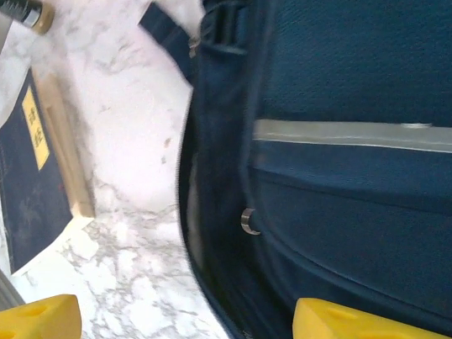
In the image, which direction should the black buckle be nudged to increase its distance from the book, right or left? right
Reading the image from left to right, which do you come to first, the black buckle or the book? the book
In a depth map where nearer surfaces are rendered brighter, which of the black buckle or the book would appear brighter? the black buckle
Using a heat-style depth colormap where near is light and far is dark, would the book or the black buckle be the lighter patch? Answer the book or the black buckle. the black buckle
